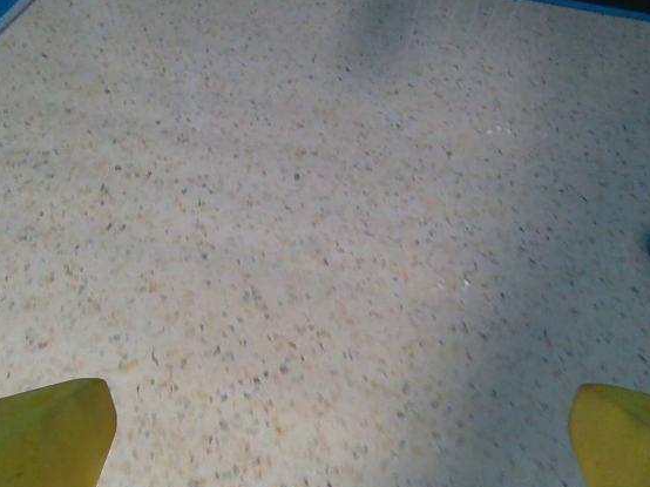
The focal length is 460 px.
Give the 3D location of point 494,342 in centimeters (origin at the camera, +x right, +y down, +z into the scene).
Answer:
(8.0, 4.6, 21.3)

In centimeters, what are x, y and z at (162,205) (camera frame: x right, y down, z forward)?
(-8.6, -2.0, 24.4)

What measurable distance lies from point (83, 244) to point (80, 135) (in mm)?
79

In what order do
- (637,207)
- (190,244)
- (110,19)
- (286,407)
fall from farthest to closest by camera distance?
(110,19) > (637,207) > (190,244) > (286,407)

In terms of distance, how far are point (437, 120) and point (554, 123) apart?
0.268ft

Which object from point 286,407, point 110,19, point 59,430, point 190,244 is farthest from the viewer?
point 110,19

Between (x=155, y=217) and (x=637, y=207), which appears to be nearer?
(x=155, y=217)

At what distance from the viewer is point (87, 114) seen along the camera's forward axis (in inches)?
10.96

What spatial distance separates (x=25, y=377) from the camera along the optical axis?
19.1 centimetres

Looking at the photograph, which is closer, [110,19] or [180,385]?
[180,385]

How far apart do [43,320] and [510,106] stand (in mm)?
303

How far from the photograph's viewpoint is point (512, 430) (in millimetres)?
191

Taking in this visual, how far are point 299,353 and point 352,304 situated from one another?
3.5 cm

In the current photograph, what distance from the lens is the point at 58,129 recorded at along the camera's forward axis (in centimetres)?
27.0

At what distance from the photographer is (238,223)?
24.1 centimetres

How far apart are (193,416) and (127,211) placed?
11.4 cm

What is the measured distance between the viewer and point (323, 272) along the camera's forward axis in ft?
0.75

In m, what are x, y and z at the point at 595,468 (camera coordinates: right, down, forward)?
(0.051, 0.042, 0.084)

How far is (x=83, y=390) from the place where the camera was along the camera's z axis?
86 mm

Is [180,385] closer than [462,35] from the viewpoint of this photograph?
Yes

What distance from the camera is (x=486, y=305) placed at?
22.4cm

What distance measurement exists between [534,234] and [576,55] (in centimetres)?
19.2

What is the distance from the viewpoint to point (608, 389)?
8.2cm
